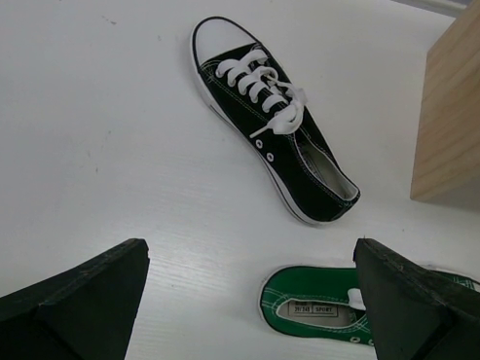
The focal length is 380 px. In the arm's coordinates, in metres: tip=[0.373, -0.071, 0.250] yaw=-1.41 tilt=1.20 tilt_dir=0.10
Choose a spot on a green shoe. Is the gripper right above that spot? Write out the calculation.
Green shoe: at (307, 301)
Going straight down, the gripper lands at: (226, 292)
Gap right in the image ≈ 0.065 m
Gap up in the image ≈ -0.013 m
Image right, in the arm's axes = (cos(yaw), sin(yaw)) = (cos(-1.41), sin(-1.41)) = (0.160, -0.987)
Image up, in the arm's axes = (-sin(yaw), cos(yaw)) = (0.987, 0.160)
Move = gap right * image right + gap up * image up = 0.065 * (0.160, -0.987) + (-0.013) * (0.987, 0.160) = (-0.002, -0.066) m
Goal = tip + move = (0.373, -0.071) + (-0.002, -0.066) = (0.371, -0.137) m
Distance to move = sqrt((-0.002)^2 + (-0.066)^2) = 0.066 m
Lined up (within 0.02 m)? 0.066 >= 0.02, so no
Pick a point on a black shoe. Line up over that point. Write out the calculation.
Black shoe: at (244, 86)
Going straight down, the gripper lands at: (226, 292)
Gap right in the image ≈ 0.009 m
Gap up in the image ≈ 0.182 m
Image right, in the arm's axes = (cos(yaw), sin(yaw)) = (cos(-1.41), sin(-1.41)) = (0.160, -0.987)
Image up, in the arm's axes = (-sin(yaw), cos(yaw)) = (0.987, 0.160)
Move = gap right * image right + gap up * image up = 0.009 * (0.160, -0.987) + 0.182 * (0.987, 0.160) = (0.181, 0.020) m
Goal = tip + move = (0.373, -0.071) + (0.181, 0.020) = (0.554, -0.051) m
Distance to move = sqrt(0.181^2 + 0.020^2) = 0.182 m
Lined up already (within 0.02 m)? 0.182 >= 0.02, so no
